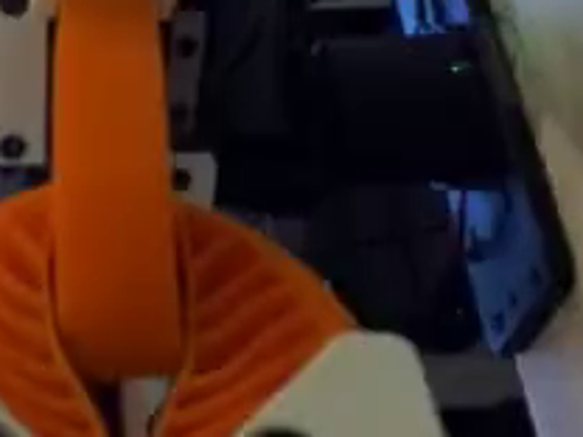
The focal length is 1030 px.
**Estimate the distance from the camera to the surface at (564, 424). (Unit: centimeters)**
Around 40.2 centimetres.

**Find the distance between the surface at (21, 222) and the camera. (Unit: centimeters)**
14.6 centimetres or so.

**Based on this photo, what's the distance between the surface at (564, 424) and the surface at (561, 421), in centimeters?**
That's roughly 0.3 centimetres.

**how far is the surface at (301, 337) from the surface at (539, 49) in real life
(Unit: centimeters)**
Roughly 28.9 centimetres in a straight line.

